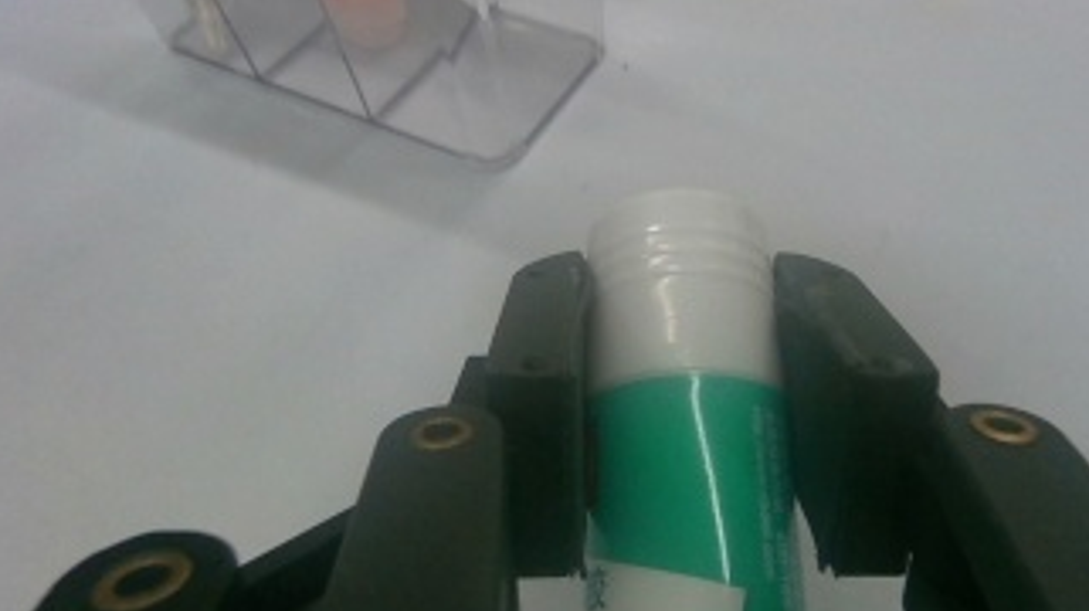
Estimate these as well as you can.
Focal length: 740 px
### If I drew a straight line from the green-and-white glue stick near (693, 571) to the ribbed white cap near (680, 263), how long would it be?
4.0 cm

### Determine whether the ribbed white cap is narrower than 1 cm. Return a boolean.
false

